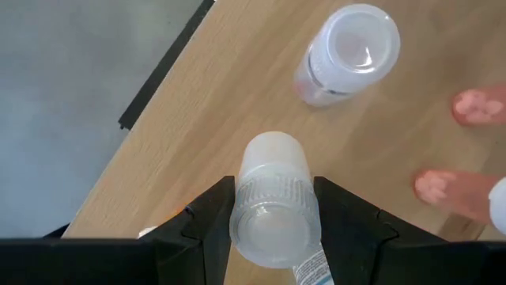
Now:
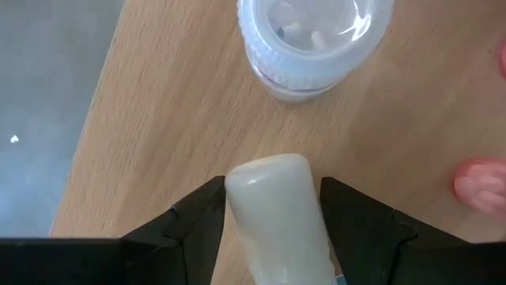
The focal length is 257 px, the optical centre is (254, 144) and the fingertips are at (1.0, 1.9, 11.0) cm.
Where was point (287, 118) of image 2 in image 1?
[309, 117]
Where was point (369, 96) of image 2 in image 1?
[367, 113]
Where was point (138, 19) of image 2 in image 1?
[216, 26]
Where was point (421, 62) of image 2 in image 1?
[403, 98]
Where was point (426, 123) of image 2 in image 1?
[399, 140]
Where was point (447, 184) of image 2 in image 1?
[409, 183]
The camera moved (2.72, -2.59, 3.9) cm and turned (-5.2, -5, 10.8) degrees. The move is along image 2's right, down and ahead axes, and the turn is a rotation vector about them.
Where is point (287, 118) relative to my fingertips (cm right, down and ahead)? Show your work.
Same point in image 1: (309, 117)
Lens distortion: small
Corrected for the turn = (309, 117) rotated by (5.2, 5, -10.8) degrees = (325, 80)
Shift in x = 325 - 287 = 38 px
Pixels from centre = 325 - 254 = 71 px
Depth = (focal length × move right - pixels from centre × move ahead) / shift = (257 × 2.72 - 71 × 3.9) / 38 = (699.04 - 276.9) / 38 = 422.14 / 38 = 11.1 cm
Right of the camera = (x - centre x) × depth / focal length = (287 - 254) × 11.1 / 257 = 1.4 cm
Down from the camera = (y - centre y) × depth / focal length = (118 - 144) × 11.1 / 257 = -1.1 cm
From the fingertips = (right, down, depth) - fingertips = (1.4, -1.1, 11.1) - (1.0, 1.9, 11.0) = (0.4, -3.0, 0.1) cm
Between the fingers? no
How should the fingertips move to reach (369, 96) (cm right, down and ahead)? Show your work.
Same point in image 1: (367, 113)
Lens distortion: small
Corrected for the turn = (367, 113) rotated by (5.2, 5, -10.8) degrees = (387, 63)
Shift in y = 63 - 96 = -33 px
Pixels from centre = 63 - 144 = -81 px
Depth = (focal length × move down - pixels from centre × move ahead) / shift = (257 × (-2.59) - (-81) × 3.9) / (-33) = (-665.63 - (-315.9)) / (-33) = -349.73 / (-33) = 10.6 cm
Right of the camera = (x - centre x) × depth / focal length = (369 - 254) × 10.6 / 257 = 4.7 cm
Down from the camera = (y - centre y) × depth / focal length = (96 - 144) × 10.6 / 257 = -2.0 cm
From the fingertips = (right, down, depth) - fingertips = (4.7, -2.0, 10.6) - (1.0, 1.9, 11.0) = (3.7, -3.9, -0.4) cm
Between the fingers? no
